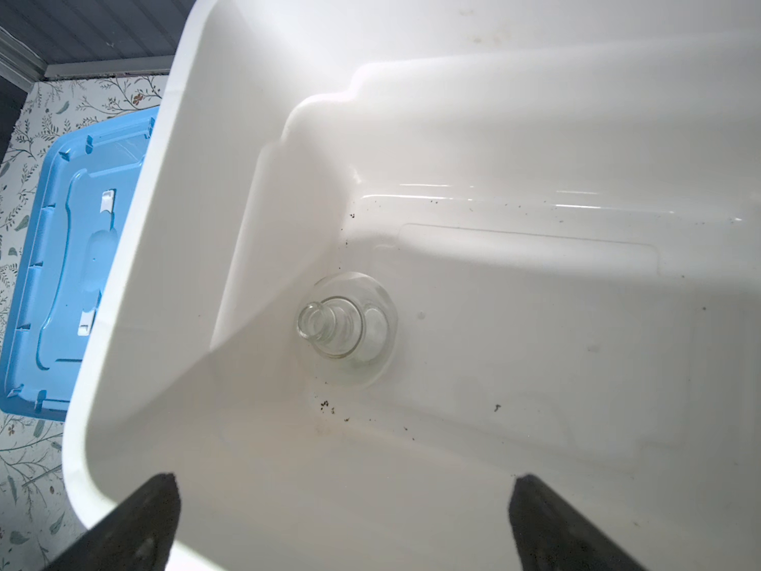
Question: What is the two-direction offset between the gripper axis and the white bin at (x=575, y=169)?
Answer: Right 0.156 m and up 0.056 m

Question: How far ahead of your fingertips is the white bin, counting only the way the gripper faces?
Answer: 0.176 m

